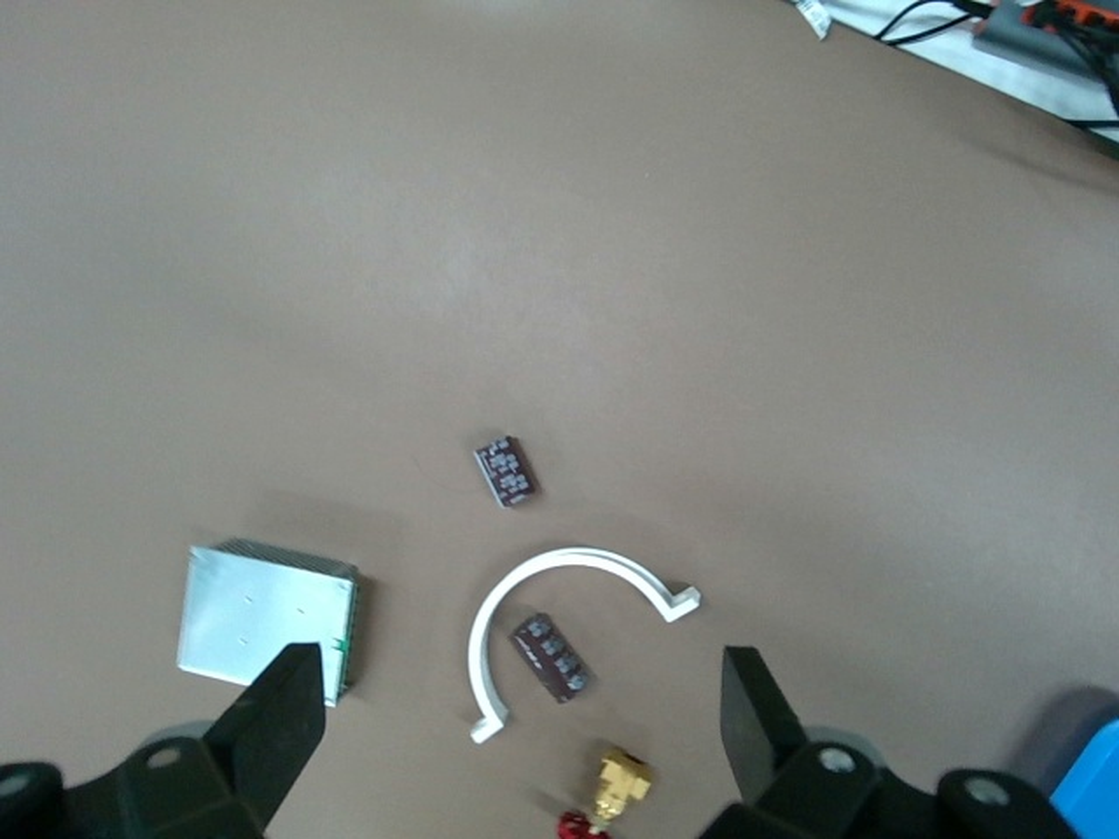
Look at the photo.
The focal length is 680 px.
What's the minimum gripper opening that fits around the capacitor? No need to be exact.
Looks like 0.03 metres.
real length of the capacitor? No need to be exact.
It measures roughly 0.05 metres.
